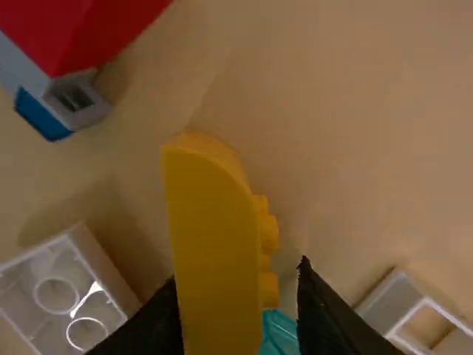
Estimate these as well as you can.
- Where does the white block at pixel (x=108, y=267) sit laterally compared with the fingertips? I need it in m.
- 0.044m left.
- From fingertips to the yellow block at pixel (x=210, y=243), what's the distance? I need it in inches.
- 1.4in in a straight line.
